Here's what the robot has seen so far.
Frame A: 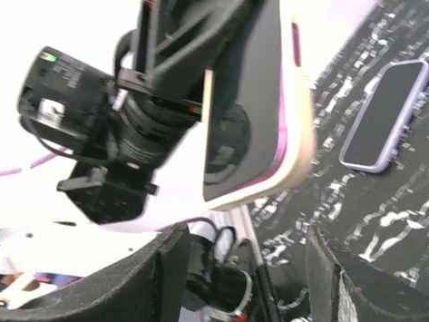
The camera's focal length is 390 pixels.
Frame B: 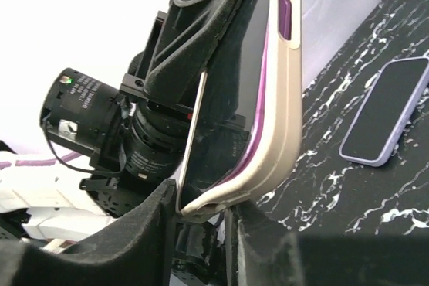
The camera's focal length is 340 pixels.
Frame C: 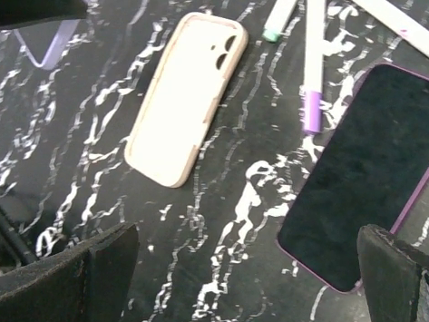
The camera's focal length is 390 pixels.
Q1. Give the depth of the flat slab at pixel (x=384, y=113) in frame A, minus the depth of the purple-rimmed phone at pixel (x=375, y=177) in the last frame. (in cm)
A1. 23.7 cm

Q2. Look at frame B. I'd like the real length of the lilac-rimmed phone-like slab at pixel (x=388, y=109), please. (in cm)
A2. 15.4 cm

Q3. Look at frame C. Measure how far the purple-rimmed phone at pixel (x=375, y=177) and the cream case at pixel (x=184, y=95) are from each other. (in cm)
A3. 18.8 cm

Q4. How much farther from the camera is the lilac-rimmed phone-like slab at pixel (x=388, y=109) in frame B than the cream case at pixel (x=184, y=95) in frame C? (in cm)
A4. 6.9 cm

